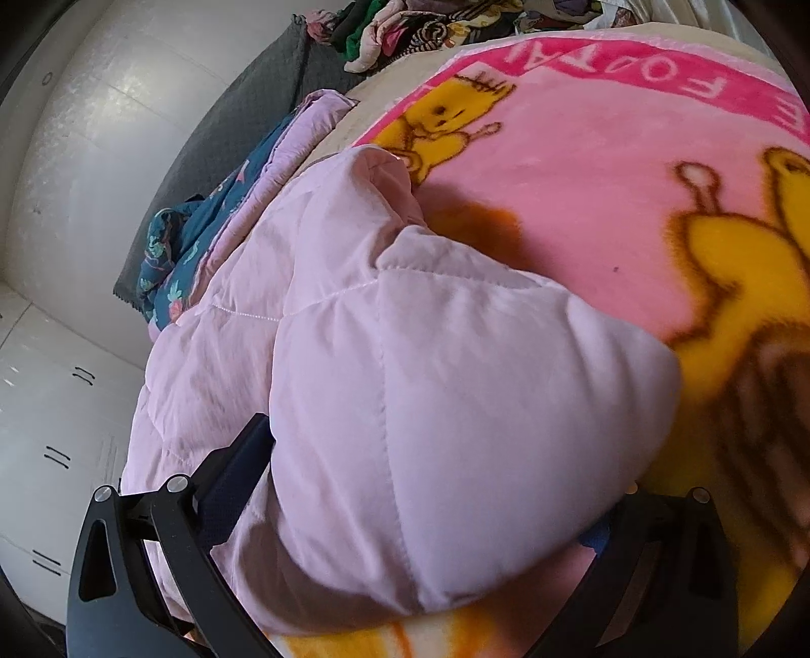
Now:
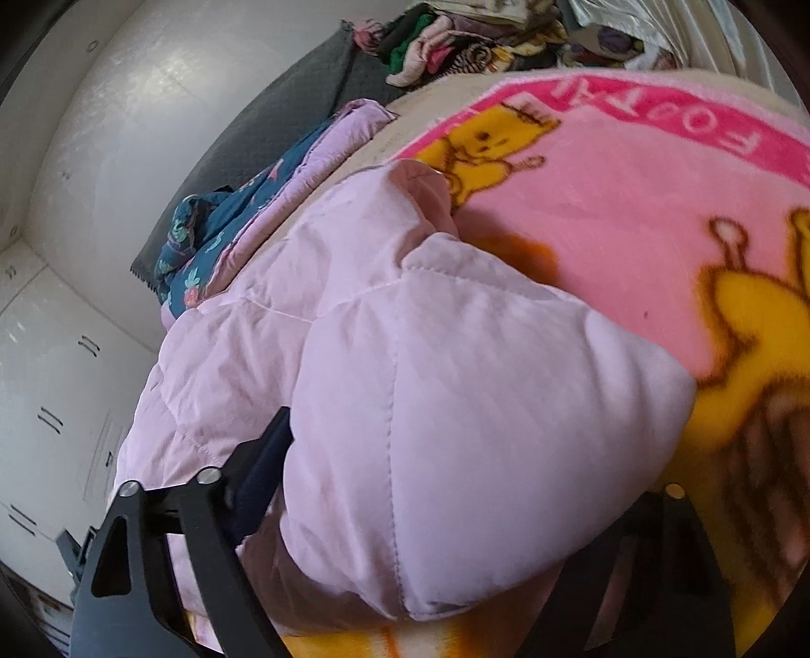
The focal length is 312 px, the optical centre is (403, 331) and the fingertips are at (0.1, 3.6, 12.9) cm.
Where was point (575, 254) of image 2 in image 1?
[536, 216]
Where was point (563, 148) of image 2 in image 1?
[519, 112]
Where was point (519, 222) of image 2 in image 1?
[478, 190]
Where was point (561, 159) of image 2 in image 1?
[518, 122]
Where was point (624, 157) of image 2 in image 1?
[582, 113]
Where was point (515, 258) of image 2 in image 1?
[476, 227]
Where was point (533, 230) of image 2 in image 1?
[492, 197]
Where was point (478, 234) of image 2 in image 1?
[438, 207]
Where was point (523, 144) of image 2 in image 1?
[480, 112]
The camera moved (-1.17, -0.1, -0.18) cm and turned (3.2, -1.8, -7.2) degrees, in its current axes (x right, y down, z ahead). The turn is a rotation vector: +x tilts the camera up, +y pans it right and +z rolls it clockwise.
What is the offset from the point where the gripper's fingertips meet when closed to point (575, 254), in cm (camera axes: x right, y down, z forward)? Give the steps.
In image 1: (536, 216)
Lens distortion: too large to triangulate
Depth by eye ≈ 14.0 cm
Right of the camera ≈ 8.8 cm
Down from the camera ≈ -3.9 cm
From the fingertips = (right, down, depth) - fingertips = (8.8, -3.9, 14.0) - (0.1, 3.6, 12.9) = (8.7, -7.5, 1.1) cm
Is that point where the fingertips would close? no
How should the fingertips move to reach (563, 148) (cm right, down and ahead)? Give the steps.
In image 1: (519, 112)
Lens distortion: too large to triangulate
Depth by eye ≈ 19.6 cm
Right of the camera ≈ 12.9 cm
Down from the camera ≈ -14.8 cm
From the fingertips = (right, down, depth) - fingertips = (12.9, -14.8, 19.6) - (0.1, 3.6, 12.9) = (12.8, -18.4, 6.7) cm
Is that point where the fingertips would close? no
